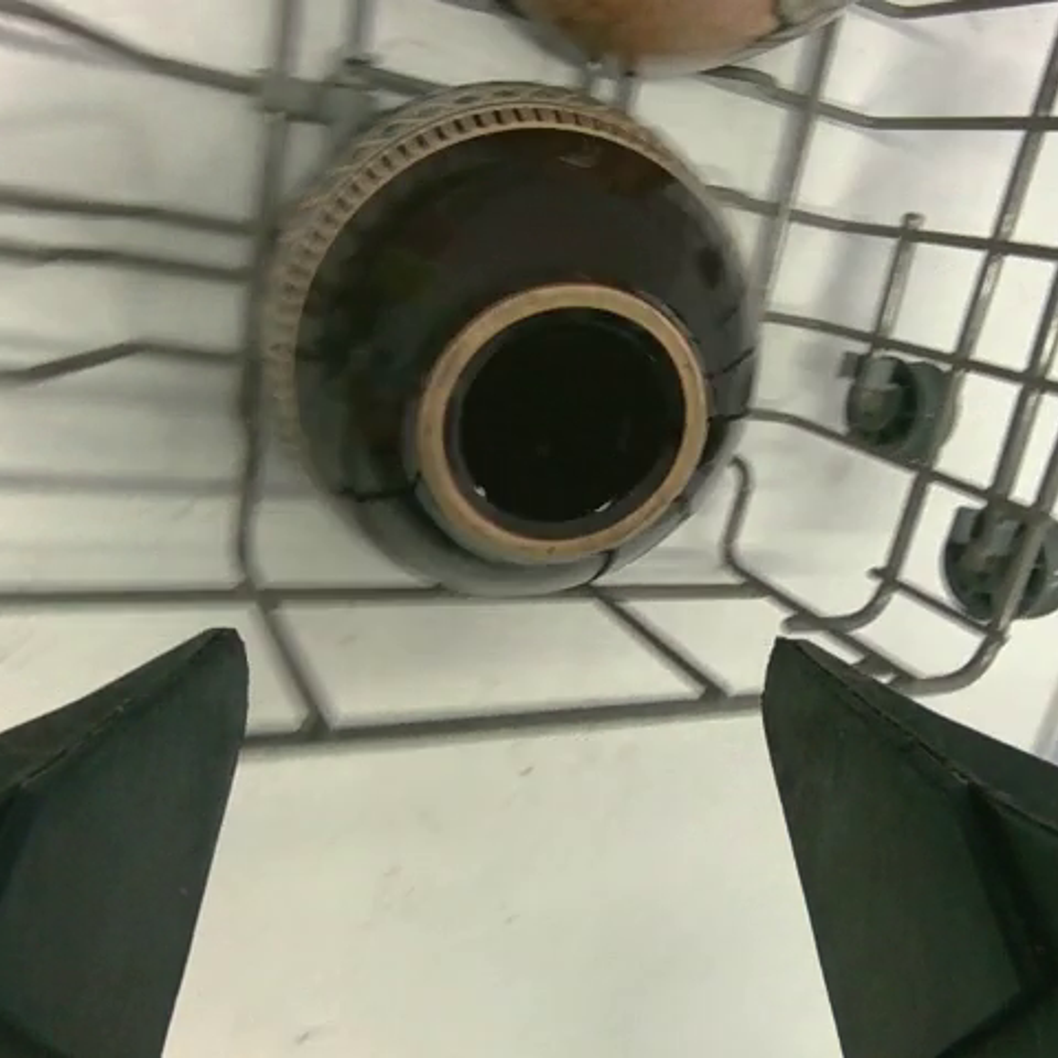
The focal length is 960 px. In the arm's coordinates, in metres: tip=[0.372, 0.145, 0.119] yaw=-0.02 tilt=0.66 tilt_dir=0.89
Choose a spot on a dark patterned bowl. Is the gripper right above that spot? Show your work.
Dark patterned bowl: at (512, 314)
Going straight down, the gripper lands at: (389, 529)
Error right in the picture ≈ 0.019 m
Error up in the picture ≈ 0.044 m
Picture right, in the arm's axes = (cos(yaw), sin(yaw)) = (cos(-0.02), sin(-0.02)) = (1.000, -0.020)
Picture up, in the arm's axes = (-sin(yaw), cos(yaw)) = (0.020, 1.000)
Move = error right × picture right + error up × picture up = 0.019 × (1.000, -0.020) + 0.044 × (0.020, 1.000) = (0.020, 0.044) m
New position = tip + move = (0.372, 0.145) + (0.020, 0.044) = (0.392, 0.189) m
Length of the move = √(0.020² + 0.044²) = 0.048 m
Lined up (within 0.02 m)? 0.048 ≥ 0.02, so no
